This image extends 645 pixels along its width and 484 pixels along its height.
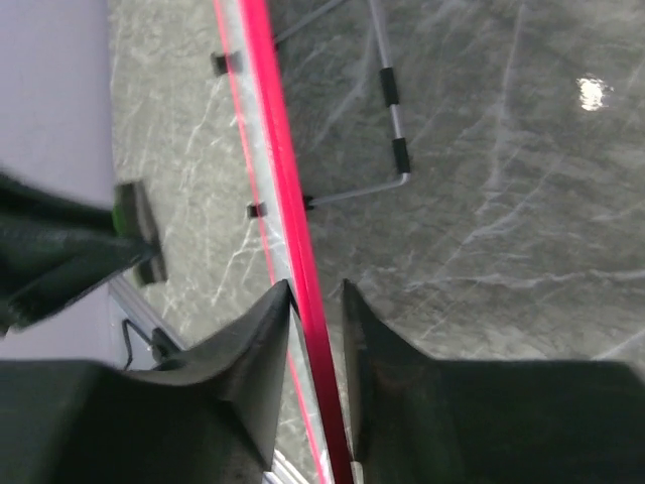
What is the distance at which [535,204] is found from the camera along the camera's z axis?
0.247m

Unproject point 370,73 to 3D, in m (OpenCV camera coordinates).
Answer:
(0.031, -0.128, 0.304)

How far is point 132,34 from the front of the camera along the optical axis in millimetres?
528

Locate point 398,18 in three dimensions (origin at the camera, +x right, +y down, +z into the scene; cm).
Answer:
(4.8, -15.7, 27.9)

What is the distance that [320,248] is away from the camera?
0.379 m

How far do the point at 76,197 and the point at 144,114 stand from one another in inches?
9.10

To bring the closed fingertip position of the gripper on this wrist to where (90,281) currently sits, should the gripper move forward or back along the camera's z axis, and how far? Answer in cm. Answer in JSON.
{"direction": "forward", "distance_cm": 9.9}

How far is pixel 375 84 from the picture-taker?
0.995ft

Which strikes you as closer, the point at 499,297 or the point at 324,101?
the point at 499,297

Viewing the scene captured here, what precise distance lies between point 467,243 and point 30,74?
632 mm

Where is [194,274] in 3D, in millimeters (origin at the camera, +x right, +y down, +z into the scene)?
(-193, 49, 558)

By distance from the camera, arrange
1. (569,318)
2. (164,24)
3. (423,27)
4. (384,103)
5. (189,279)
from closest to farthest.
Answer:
(569,318), (423,27), (384,103), (164,24), (189,279)

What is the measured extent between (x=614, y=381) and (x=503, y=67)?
254 millimetres

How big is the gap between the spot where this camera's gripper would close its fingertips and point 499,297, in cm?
17.7

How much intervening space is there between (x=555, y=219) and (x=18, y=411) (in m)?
0.267

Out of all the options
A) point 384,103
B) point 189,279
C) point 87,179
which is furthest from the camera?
point 87,179

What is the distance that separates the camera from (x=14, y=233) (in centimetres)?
21.1

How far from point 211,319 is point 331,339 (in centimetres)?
23.0

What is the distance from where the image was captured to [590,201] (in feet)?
0.746

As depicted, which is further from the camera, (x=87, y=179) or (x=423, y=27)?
(x=87, y=179)

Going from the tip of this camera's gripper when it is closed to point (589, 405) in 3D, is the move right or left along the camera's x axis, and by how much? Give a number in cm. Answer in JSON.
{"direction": "right", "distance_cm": 2.6}

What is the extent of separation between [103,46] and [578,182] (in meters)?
0.666

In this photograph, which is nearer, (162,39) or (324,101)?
(324,101)

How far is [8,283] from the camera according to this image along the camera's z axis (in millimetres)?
224

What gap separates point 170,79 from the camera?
1.604 ft

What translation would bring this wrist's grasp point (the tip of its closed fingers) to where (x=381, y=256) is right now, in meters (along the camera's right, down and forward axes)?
(0.048, -0.004, 0.185)

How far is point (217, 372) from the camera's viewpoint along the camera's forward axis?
67mm
